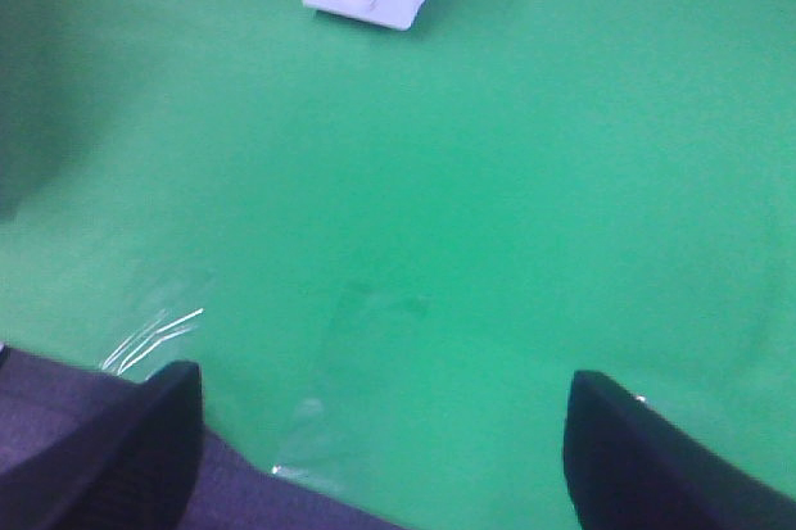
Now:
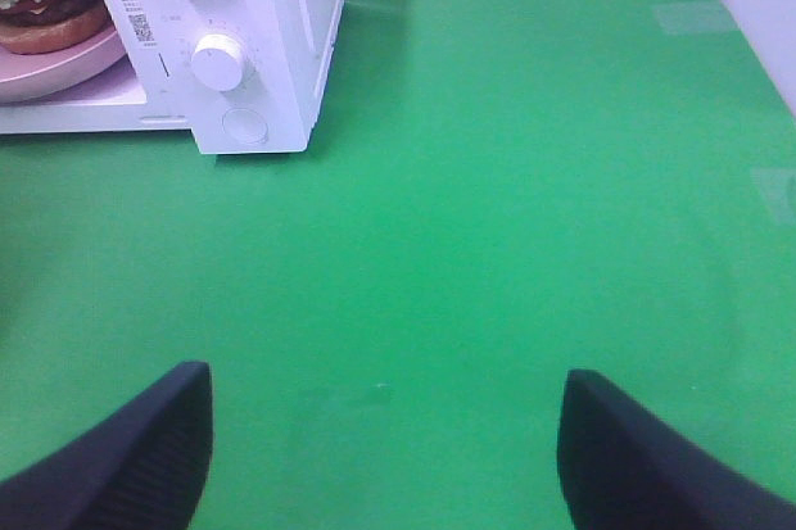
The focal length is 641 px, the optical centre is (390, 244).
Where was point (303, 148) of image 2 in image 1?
[407, 26]
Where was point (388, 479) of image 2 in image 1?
[406, 378]
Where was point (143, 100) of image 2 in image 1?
out of view
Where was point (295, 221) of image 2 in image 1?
[381, 105]
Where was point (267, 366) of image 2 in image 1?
[325, 246]
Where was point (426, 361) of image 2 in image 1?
[468, 284]
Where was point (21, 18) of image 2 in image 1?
out of view
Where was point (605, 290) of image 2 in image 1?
[656, 264]
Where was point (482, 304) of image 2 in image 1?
[535, 244]
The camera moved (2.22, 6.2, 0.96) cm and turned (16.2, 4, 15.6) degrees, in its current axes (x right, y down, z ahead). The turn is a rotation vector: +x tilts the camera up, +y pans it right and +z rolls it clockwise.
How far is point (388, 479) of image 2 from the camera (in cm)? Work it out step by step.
Match in image 1: (406, 378)
Lens distortion: small
With the camera's turn undone = (406, 378) rotated by (-16.2, -4, -15.6) degrees = (426, 578)
Shift in y = 578 - 479 = 99 px
Pixels from centre = 578 - 244 = 334 px
Depth = (focal length * move down - pixels from centre * move ahead) / shift = (641 * 6.2 - 334 * 0.96) / 99 = (3974.2 - 320.64) / 99 = 3653.56 / 99 = 36.9 cm
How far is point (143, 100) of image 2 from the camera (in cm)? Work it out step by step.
Match in image 1: out of view, so can't triangulate
Depth by eye ~ 50.1 cm
